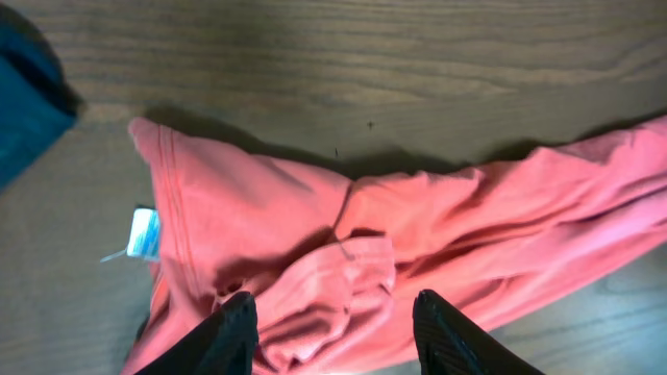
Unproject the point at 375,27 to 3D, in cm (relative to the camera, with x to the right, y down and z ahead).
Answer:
(3.4, -13.8, 29.0)

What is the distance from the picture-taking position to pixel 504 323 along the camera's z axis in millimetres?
319

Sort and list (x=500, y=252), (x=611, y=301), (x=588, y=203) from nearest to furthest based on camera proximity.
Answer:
1. (x=500, y=252)
2. (x=588, y=203)
3. (x=611, y=301)

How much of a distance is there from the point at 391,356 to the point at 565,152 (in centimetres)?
25.6

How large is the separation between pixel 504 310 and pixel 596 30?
1.041 ft

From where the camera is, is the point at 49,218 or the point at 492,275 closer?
the point at 49,218

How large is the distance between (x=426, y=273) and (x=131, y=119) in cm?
25.3

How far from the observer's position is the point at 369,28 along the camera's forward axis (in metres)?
0.289

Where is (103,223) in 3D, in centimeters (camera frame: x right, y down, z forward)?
(-15.9, 2.4, 22.9)

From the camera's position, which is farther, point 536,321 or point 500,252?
point 536,321

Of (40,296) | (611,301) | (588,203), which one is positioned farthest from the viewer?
(611,301)

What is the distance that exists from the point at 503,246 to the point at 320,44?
0.768ft

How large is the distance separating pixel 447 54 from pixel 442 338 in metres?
0.295

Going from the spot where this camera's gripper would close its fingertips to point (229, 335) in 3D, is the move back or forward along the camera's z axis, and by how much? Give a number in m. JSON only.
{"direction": "back", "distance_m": 0.023}

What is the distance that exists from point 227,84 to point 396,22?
15.7 cm

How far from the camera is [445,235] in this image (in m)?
0.282

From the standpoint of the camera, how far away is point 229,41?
0.840 ft

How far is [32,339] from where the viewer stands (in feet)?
0.710

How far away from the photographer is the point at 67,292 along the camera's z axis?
0.729 ft

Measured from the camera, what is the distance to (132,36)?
23.7 cm

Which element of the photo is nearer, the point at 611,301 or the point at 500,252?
the point at 500,252

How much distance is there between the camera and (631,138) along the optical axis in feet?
1.144

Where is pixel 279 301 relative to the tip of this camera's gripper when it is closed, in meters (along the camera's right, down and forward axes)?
(-0.036, 0.041, 0.127)

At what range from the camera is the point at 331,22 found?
0.917 ft

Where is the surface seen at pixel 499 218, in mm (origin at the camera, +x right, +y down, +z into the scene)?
(145, 27, 299)

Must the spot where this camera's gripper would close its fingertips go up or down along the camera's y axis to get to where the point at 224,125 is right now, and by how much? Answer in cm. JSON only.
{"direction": "up", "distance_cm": 8.1}

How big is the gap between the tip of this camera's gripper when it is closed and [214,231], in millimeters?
145
